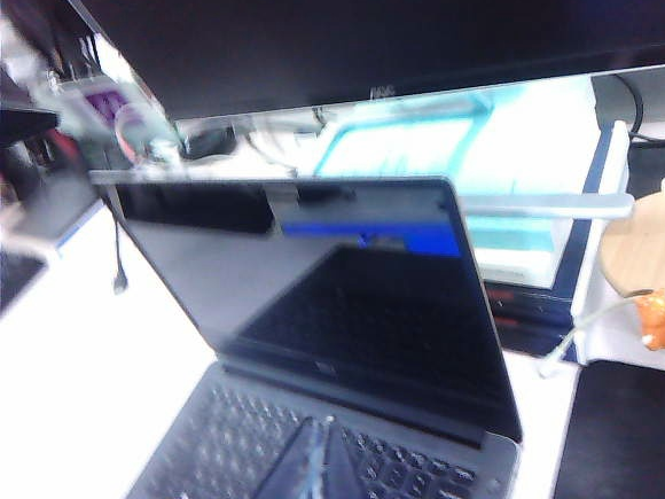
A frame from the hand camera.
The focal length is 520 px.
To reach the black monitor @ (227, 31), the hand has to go left.
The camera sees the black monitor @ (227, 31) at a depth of 42 cm.
